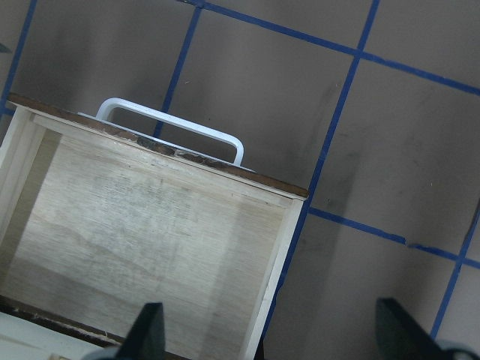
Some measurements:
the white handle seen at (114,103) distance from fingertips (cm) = 30.9
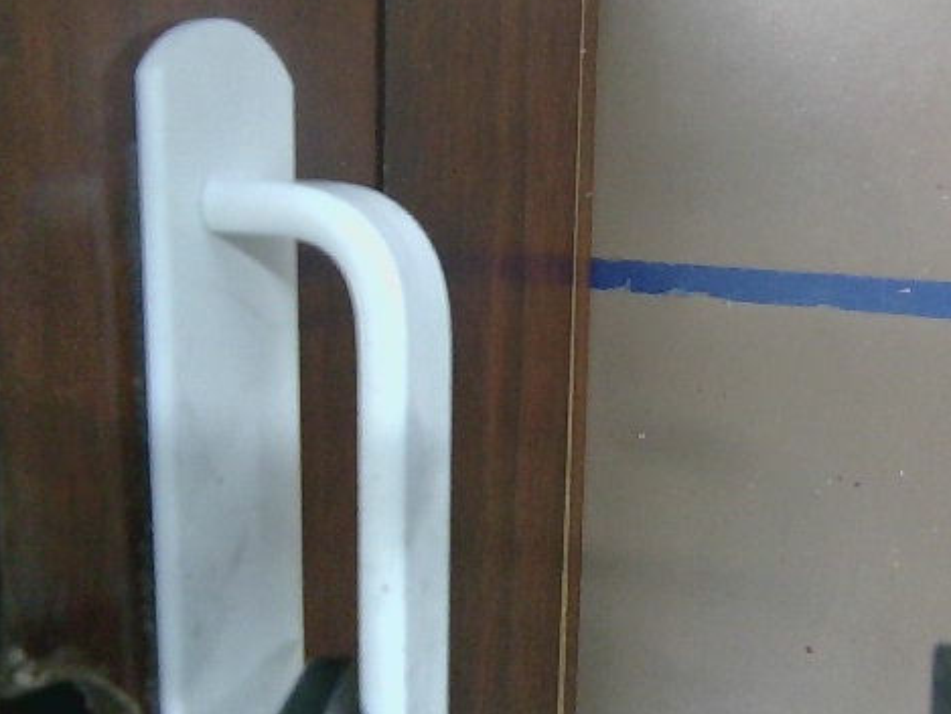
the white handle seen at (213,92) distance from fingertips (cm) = 11.4
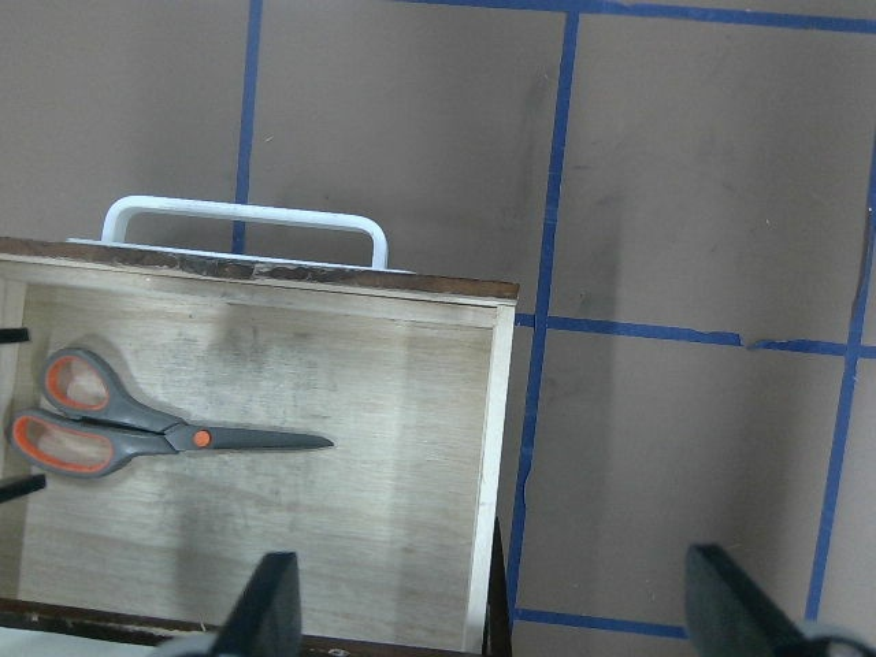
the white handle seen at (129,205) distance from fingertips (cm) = 32.0
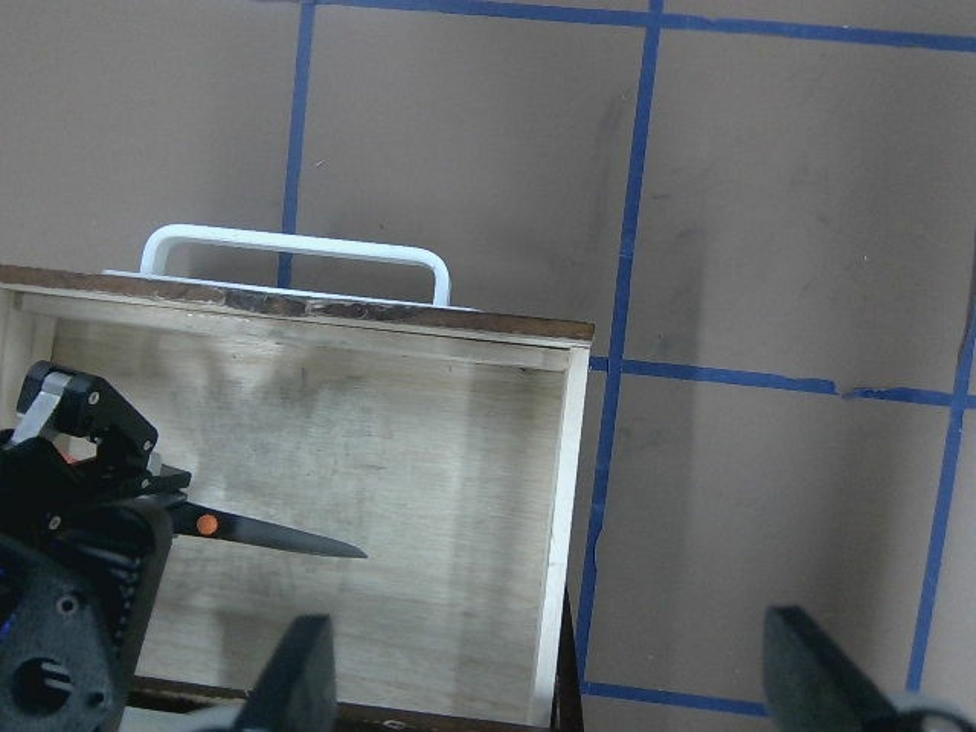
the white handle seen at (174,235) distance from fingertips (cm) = 31.9
